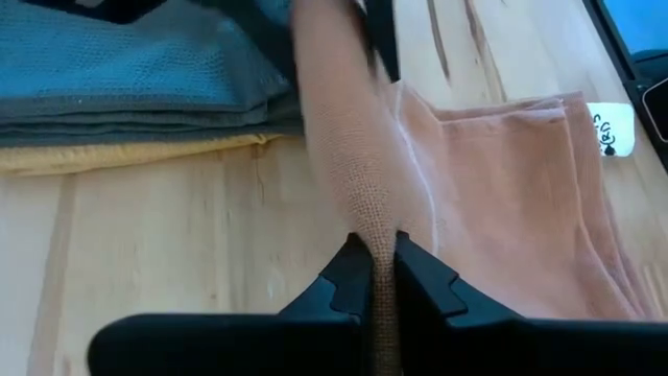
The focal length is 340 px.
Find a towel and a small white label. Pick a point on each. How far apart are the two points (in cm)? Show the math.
Towel: pixel (476, 178), depth ≈ 22.4 cm
Small white label: pixel (613, 115), depth ≈ 23.7 cm
Gap in the image plane ≈ 11.3 cm
Depth gap = 23.7 − 22.4 = 1.3 cm
Total distance = √(gap in the image plane² + depth gap²) = √(11.3² + 1.3²) = 11.4 cm
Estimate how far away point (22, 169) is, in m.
0.208
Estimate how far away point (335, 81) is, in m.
0.115
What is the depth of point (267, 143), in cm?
22.9
